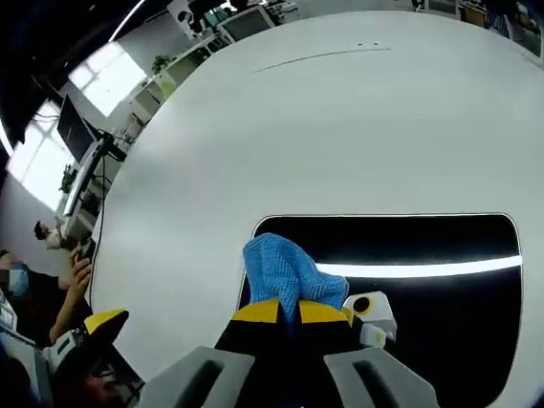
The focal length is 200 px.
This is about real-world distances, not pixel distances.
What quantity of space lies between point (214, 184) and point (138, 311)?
0.204m

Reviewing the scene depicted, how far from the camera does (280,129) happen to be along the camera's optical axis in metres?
0.237

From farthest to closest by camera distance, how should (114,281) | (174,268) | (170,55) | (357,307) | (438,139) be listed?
(170,55), (114,281), (174,268), (438,139), (357,307)

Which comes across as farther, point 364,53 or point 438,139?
point 364,53

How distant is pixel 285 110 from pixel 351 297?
0.786ft

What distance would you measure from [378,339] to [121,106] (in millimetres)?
4837

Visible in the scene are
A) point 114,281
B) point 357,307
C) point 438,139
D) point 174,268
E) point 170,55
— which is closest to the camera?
point 357,307

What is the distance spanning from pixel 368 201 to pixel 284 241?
77 mm

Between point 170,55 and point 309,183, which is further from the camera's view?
point 170,55

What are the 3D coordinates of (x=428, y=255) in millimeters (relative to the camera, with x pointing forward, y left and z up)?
(104, -108, -35)

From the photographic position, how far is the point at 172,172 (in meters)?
0.302

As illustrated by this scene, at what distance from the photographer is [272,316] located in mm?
83

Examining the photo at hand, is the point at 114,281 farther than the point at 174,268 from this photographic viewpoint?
Yes

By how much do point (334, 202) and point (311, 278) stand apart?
7.5 centimetres

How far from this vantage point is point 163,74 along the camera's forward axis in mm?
2614

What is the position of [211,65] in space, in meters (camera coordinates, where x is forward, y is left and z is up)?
(0.663, 0.252, 0.578)

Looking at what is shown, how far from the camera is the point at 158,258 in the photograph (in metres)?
0.221

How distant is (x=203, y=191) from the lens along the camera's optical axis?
0.240 m

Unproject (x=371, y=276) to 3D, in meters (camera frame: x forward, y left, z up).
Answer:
(0.117, -0.067, -0.049)

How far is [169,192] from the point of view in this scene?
276mm

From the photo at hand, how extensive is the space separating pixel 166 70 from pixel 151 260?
12.236 feet

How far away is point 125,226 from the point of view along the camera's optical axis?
12.04 inches

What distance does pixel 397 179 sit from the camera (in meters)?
0.146
